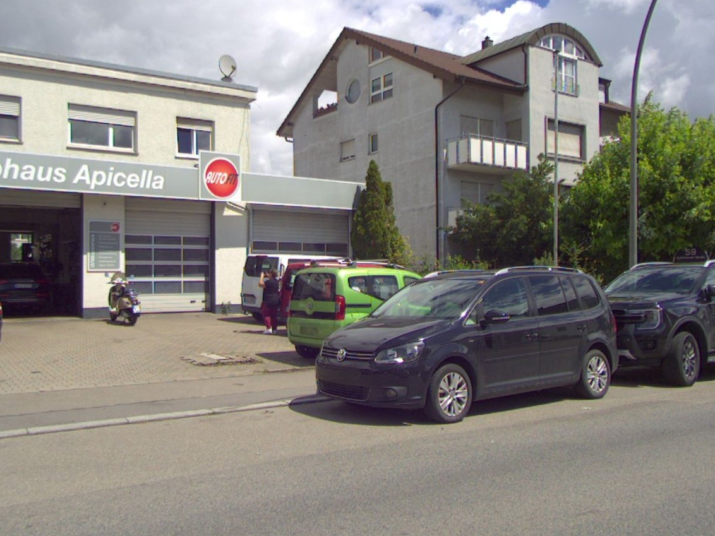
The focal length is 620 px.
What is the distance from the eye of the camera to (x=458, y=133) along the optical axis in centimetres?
2773

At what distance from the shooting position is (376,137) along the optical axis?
97.9ft

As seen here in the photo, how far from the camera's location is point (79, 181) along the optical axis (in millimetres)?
16399

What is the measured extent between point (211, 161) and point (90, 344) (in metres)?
8.54

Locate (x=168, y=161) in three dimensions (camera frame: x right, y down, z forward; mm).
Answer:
(-5757, -3128, 18304)

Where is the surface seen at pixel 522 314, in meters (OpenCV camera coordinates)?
(1.94, 0.53, 7.79)

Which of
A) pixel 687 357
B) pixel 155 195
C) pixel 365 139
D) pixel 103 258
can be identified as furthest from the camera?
pixel 365 139

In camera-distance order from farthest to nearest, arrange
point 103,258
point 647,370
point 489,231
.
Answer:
point 489,231 → point 103,258 → point 647,370

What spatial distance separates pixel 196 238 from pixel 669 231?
1557cm

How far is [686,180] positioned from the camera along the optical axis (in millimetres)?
19274

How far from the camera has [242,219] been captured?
67.1ft

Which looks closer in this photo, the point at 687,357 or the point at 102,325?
the point at 687,357

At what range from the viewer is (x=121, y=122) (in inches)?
803

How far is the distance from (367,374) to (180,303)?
1398 centimetres

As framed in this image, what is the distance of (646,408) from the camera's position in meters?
7.50

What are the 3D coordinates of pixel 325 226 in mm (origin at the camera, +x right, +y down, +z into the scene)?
(-1212, -1445, 22875)

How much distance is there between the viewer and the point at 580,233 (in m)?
22.2

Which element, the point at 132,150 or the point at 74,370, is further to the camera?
the point at 132,150

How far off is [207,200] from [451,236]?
983 centimetres

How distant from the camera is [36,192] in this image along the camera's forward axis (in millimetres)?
16728

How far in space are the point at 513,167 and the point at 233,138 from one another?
11.7 m

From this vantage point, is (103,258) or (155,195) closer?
(103,258)

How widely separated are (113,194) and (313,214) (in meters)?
7.36
